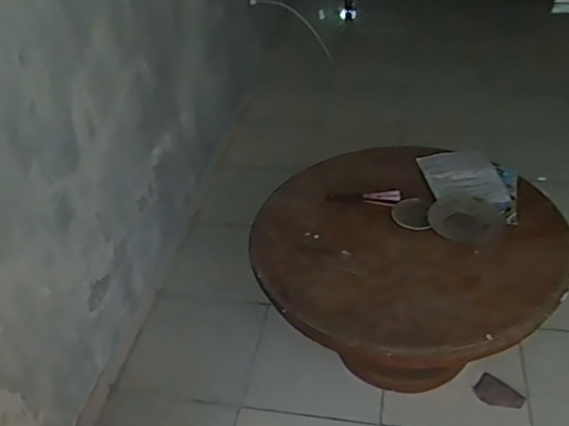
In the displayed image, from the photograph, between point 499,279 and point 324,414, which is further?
point 324,414

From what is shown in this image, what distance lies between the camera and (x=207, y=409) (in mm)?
1692

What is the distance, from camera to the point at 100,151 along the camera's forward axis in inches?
64.08

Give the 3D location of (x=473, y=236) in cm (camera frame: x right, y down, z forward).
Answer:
(48.7, 6.2, 156.7)

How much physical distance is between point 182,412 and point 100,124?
0.821 m

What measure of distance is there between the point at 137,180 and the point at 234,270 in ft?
1.638

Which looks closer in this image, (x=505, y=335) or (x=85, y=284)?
(x=505, y=335)

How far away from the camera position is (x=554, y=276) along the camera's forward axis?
4.839ft

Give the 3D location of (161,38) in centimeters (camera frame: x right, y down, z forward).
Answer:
(-39.9, -56.8, 198.3)

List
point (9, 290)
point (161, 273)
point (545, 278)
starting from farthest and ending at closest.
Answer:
point (161, 273) > point (545, 278) > point (9, 290)

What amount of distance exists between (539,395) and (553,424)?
0.258 ft

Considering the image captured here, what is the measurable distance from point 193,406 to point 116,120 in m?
0.832

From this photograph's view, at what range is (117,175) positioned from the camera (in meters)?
1.733

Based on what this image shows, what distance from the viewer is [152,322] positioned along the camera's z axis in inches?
74.65

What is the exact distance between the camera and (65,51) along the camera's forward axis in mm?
1415

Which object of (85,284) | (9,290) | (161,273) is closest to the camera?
(9,290)

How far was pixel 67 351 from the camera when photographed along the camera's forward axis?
5.038 ft

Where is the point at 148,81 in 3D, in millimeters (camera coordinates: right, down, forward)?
(-430, -415, 1923)

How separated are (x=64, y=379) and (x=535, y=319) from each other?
1.130 meters

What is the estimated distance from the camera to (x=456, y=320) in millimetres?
1373

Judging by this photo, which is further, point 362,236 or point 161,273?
point 161,273

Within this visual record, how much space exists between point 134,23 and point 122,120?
30.0 cm

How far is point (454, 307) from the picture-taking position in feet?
4.633
